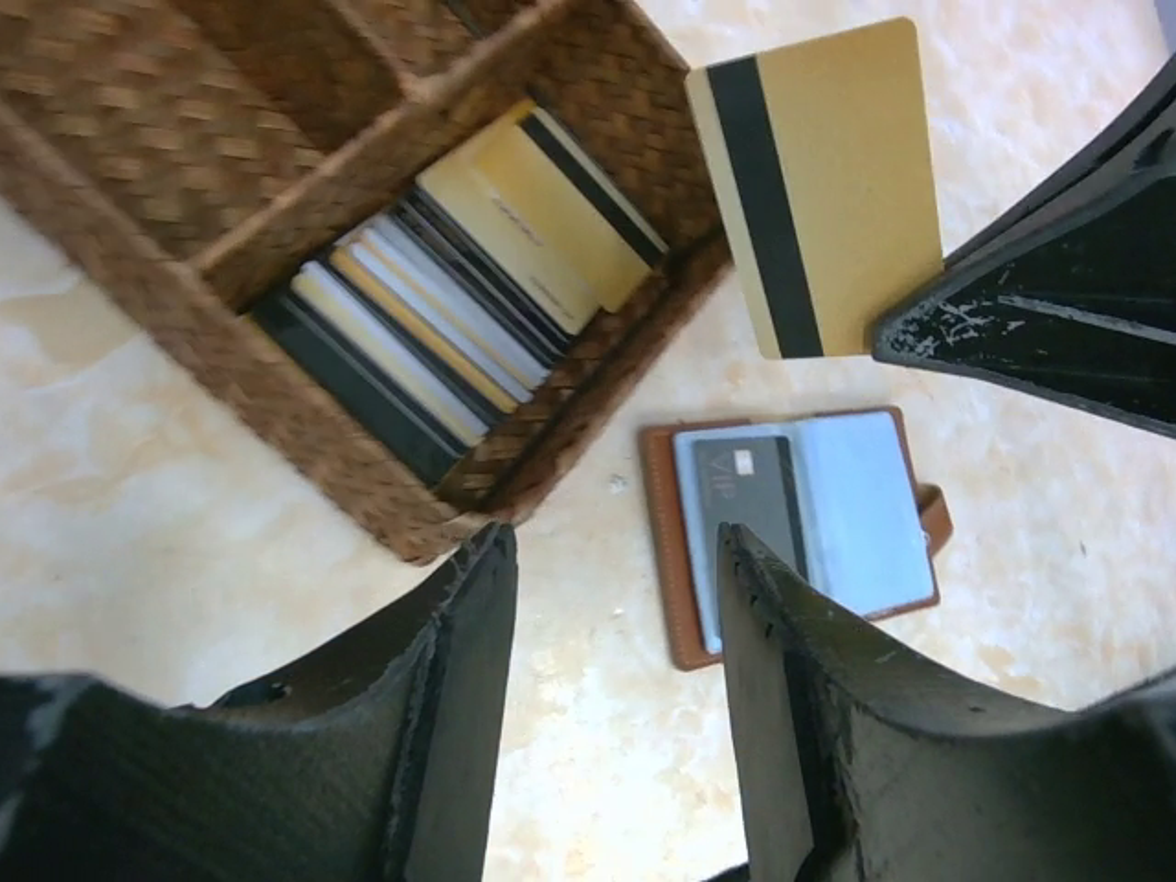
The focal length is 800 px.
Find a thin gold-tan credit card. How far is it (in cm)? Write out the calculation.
Pixel: (811, 109)
Endpoints: (725, 225), (930, 173)
Apparent size = √((930 - 725)² + (225 - 173)²) = 211 px
Actual size ≈ 5.2 cm
Depth = focal length · actual size / apparent size = 800 · 5.2 / 211 = 19.7 cm
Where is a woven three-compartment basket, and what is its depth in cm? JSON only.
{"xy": [193, 133], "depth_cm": 28.0}
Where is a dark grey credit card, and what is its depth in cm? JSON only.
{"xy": [746, 476], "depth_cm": 35.4}
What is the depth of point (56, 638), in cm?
23.6
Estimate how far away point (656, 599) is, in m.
0.334
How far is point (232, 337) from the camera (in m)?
0.206
